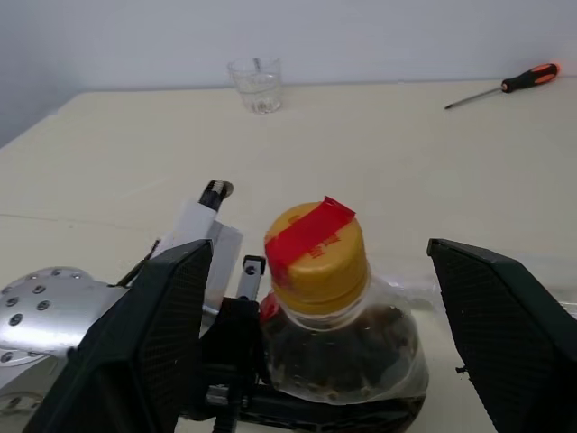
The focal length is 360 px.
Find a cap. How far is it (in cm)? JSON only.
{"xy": [316, 256], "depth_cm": 9.1}
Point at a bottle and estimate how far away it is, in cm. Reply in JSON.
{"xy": [339, 360], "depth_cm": 11.4}
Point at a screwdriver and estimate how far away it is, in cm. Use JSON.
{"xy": [504, 85], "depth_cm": 52.8}
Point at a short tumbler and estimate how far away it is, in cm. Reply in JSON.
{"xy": [256, 85], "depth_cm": 56.8}
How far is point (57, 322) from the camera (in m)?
0.161
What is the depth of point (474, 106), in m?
0.522
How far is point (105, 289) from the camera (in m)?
0.177
